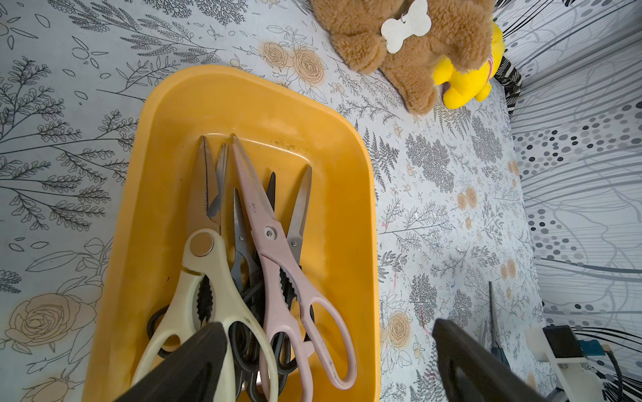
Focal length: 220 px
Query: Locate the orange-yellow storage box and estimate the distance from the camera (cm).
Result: (x=329, y=243), 23cm
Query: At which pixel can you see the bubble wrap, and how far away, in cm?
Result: can't see any bubble wrap
